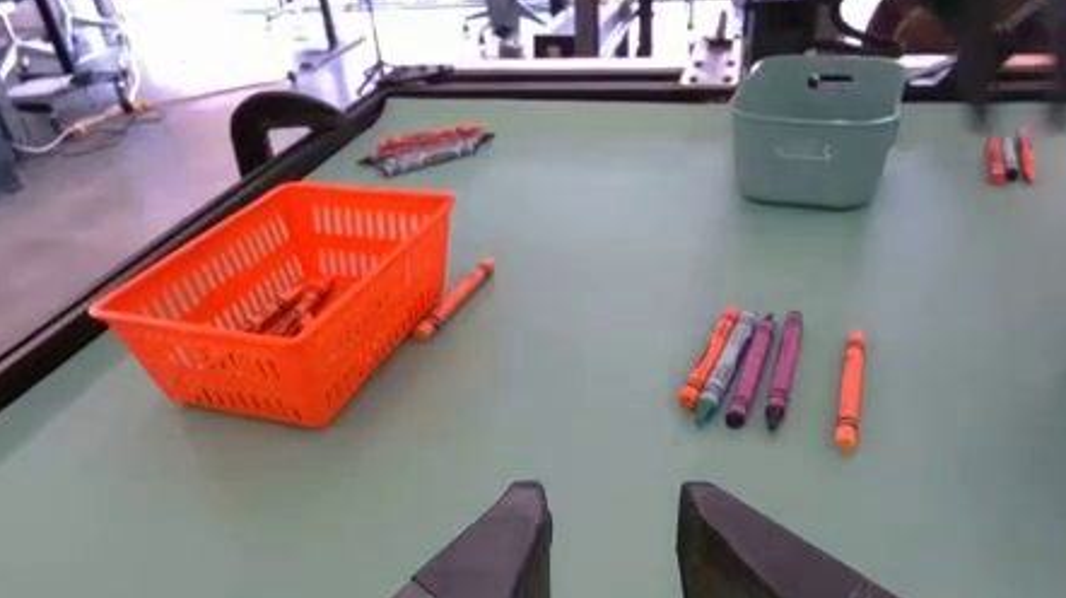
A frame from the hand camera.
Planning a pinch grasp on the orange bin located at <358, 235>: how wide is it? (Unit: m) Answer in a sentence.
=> The orange bin located at <358, 235> is roughly 0.165 meters across.
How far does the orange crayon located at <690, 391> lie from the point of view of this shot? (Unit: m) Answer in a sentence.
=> The camera's distance to the orange crayon located at <690, 391> comes out to 0.338 meters.
